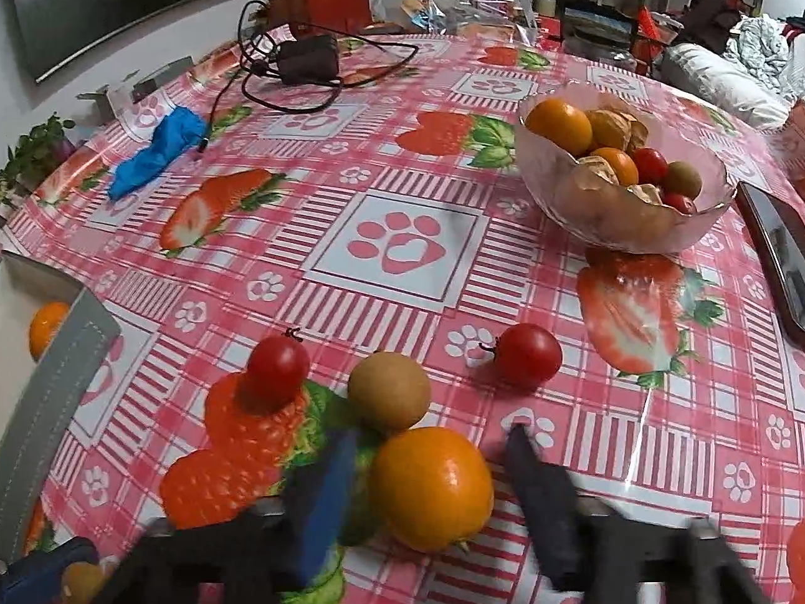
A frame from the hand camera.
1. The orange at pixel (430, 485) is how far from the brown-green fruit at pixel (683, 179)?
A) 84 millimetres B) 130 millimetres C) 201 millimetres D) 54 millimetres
C) 201 millimetres
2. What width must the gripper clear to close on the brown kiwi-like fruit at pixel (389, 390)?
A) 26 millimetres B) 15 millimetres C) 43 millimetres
A) 26 millimetres
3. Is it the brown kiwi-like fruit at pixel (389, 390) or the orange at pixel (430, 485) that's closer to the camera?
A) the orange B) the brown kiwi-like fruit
A) the orange
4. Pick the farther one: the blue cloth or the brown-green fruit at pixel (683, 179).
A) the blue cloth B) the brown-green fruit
A) the blue cloth
